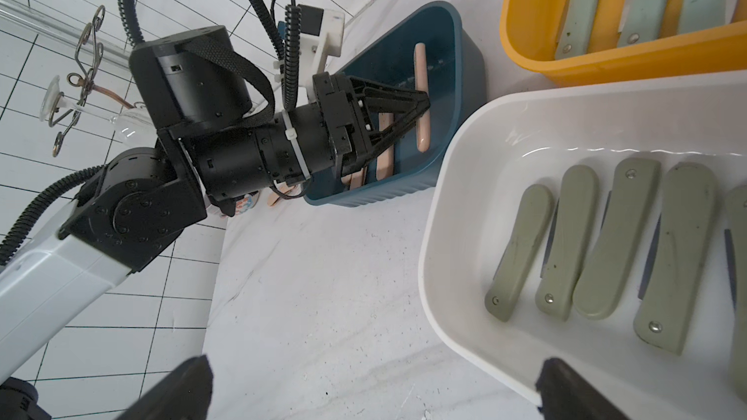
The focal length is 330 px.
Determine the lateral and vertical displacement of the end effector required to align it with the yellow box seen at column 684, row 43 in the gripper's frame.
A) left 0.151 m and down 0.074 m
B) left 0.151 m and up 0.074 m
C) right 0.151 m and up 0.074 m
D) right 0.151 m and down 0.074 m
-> C
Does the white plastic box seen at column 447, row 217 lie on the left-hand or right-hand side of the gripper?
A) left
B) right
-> B
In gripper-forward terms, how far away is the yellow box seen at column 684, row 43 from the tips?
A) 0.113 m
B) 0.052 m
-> A
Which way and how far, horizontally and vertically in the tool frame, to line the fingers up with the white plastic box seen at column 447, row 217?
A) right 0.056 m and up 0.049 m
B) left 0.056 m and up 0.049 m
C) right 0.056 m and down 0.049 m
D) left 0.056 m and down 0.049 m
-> C
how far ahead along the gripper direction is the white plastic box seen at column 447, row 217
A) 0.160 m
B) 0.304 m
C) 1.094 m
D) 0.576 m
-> A
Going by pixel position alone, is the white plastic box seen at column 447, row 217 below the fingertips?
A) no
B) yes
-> A
